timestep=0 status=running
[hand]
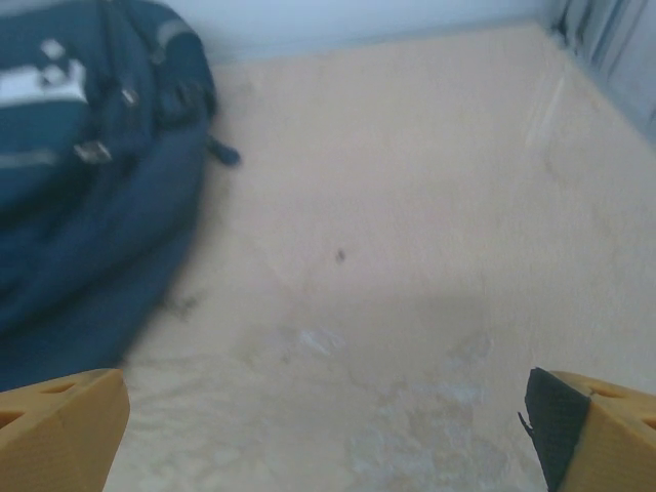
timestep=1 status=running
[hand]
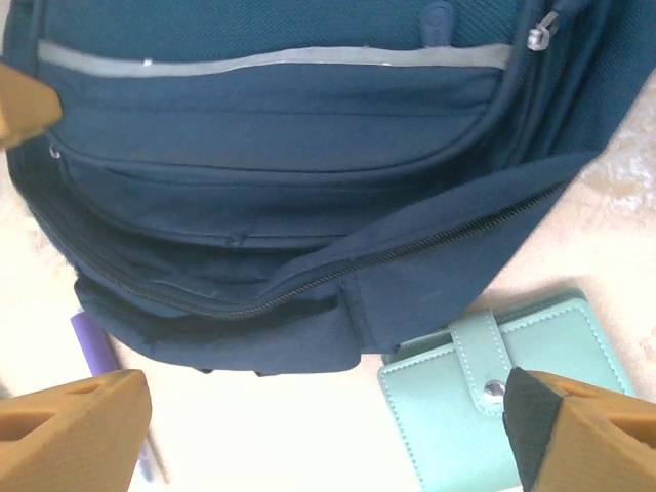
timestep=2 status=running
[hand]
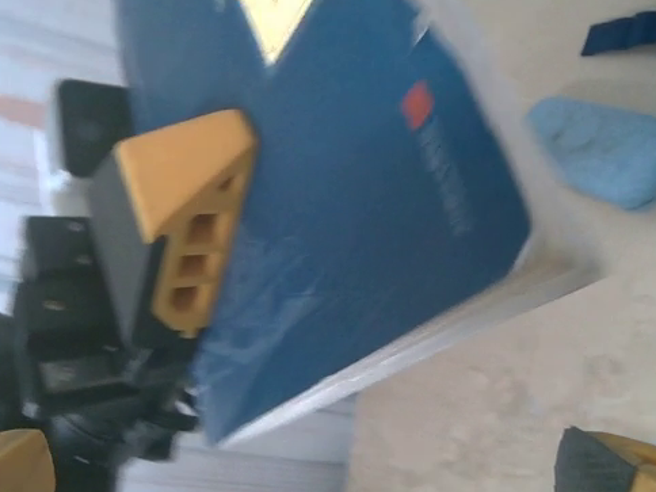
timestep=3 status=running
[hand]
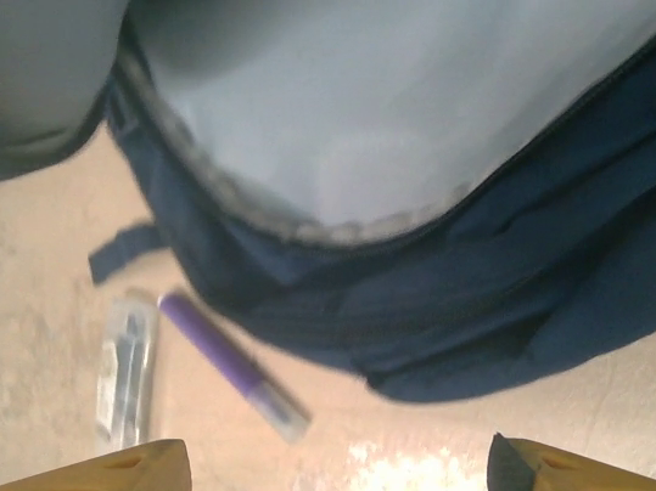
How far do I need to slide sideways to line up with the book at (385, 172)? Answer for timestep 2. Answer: Approximately 1.5 centimeters right.
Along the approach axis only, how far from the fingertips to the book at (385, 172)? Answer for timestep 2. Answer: 3.2 centimeters forward.
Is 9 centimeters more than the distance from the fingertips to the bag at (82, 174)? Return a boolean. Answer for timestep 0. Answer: false
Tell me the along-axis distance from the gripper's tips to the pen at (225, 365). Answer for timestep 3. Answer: About 16.3 centimeters along the axis.
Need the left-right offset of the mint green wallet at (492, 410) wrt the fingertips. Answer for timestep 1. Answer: Maybe 7.7 centimeters right.
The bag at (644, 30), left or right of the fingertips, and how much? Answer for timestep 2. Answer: Roughly 23.6 centimeters right for the bag at (644, 30).
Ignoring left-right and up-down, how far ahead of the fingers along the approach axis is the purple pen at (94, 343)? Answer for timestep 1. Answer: About 14.0 centimeters, forward only.
